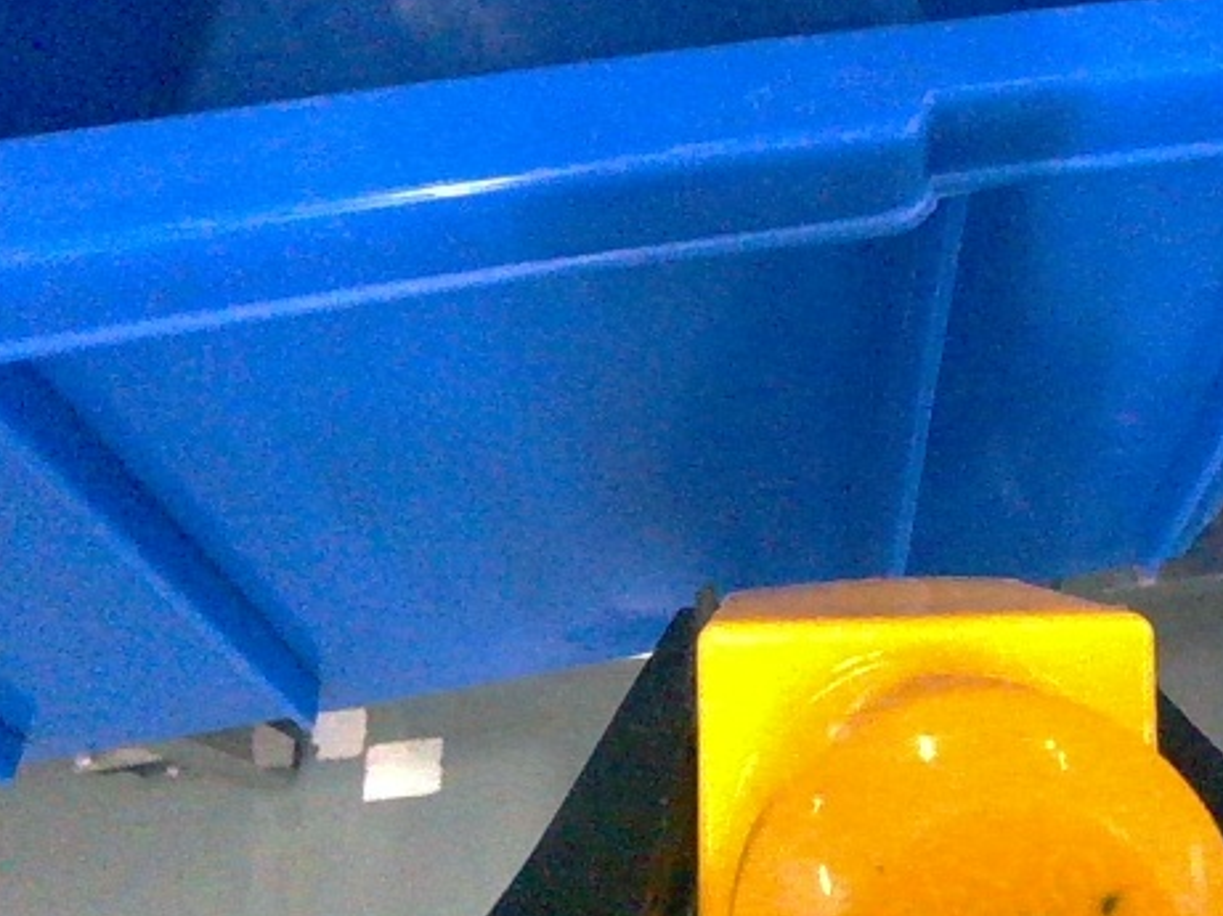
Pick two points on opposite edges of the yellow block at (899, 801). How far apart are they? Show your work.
Actual size ≈ 3.1 cm
Endpoints: (701, 801), (1200, 801)
Size in pixels = 1200 - 701 = 499 px
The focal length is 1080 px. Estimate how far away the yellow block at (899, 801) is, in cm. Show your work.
Distance from the camera = focal length · actual size / size in pixels = 1080 · 3.1 / 499 = 6.7 cm
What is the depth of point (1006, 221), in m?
0.157
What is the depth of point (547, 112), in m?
0.127
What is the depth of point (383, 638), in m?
0.227
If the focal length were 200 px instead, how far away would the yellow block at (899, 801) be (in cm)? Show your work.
Distance from the camera = focal length · actual size / size in pixels = 200 · 3.1 / 499 = 1.2 cm
